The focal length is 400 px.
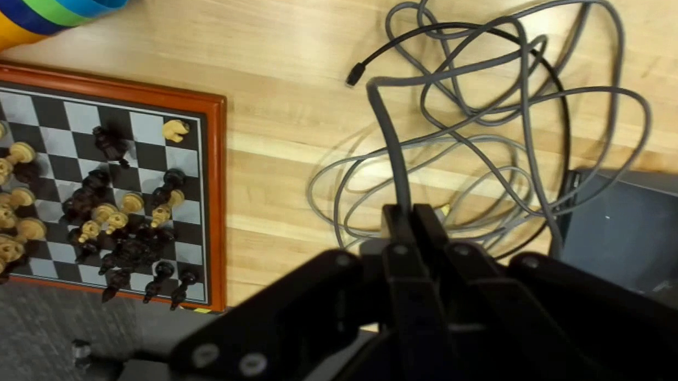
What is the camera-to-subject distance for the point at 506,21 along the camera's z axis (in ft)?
1.356

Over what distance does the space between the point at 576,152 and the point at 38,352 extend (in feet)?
8.867

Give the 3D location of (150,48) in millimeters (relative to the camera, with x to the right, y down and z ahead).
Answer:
(-214, -161, 455)

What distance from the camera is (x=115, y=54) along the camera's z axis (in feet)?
1.504

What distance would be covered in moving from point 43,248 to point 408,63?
58.1cm

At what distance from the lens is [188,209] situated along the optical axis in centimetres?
54.4

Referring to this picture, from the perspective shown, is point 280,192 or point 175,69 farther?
point 280,192

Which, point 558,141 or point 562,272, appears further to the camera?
point 558,141

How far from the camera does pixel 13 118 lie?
48.3 cm

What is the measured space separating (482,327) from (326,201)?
458mm

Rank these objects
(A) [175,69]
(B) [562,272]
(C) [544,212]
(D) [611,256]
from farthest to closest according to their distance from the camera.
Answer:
(D) [611,256], (C) [544,212], (A) [175,69], (B) [562,272]

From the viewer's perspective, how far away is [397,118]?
0.486m

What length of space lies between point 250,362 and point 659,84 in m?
0.546

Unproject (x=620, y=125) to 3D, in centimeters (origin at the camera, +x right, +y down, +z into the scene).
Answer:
(33.1, -7.7, 47.6)

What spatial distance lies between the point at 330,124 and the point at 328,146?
1.19 inches

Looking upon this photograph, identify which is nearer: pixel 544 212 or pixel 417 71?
pixel 417 71

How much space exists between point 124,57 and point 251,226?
26.5 centimetres

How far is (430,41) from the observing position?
17.30 inches

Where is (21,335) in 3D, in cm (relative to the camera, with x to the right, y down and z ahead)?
(-166.0, 75.7, 210.2)

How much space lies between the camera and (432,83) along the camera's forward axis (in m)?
0.461

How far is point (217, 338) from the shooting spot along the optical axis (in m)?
0.087

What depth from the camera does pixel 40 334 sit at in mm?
2094

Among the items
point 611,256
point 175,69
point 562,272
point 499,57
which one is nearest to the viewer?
point 562,272
